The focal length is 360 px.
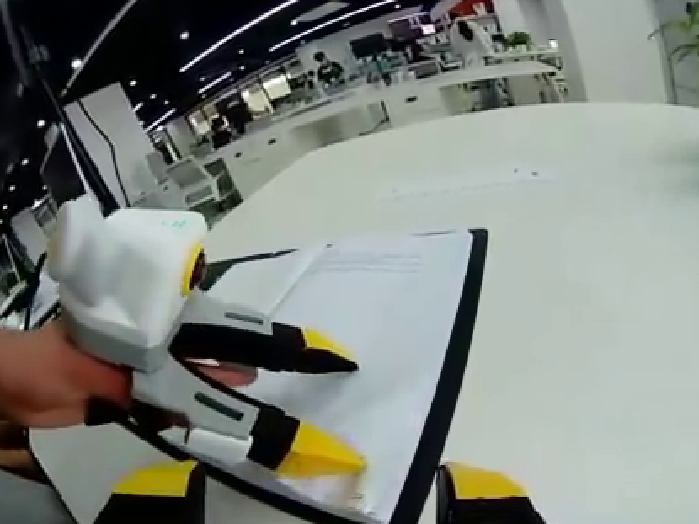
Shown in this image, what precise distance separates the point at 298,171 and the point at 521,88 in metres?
4.357

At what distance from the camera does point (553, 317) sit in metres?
0.238

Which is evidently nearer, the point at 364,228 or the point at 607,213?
the point at 607,213

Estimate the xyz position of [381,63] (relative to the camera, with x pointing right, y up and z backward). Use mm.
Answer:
(577, 3220, -5094)

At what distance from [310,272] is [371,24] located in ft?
20.140

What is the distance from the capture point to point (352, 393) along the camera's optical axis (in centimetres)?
23.2

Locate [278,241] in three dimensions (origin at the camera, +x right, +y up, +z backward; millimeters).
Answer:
(-112, 34, -564)

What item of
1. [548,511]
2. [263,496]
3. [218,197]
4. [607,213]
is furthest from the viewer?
[218,197]

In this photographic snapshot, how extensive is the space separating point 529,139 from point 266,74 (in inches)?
224.28

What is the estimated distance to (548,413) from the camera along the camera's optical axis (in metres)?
0.176

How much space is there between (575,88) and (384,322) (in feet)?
9.552

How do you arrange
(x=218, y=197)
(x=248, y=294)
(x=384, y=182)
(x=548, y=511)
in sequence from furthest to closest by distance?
(x=218, y=197), (x=384, y=182), (x=248, y=294), (x=548, y=511)

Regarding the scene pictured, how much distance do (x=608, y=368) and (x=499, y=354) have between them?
3.24 inches

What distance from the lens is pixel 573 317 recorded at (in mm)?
230

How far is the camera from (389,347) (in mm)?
260

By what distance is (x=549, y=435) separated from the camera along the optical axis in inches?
6.44

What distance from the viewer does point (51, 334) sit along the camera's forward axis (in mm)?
140

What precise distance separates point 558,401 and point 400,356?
11.8 centimetres

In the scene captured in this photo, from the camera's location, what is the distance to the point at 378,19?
16.344 feet

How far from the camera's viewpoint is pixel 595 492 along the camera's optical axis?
12.2cm

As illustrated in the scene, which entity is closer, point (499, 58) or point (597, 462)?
point (597, 462)

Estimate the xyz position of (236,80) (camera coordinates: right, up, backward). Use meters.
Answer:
(-1.743, 3.071, -5.129)

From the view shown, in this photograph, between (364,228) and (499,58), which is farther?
(499,58)
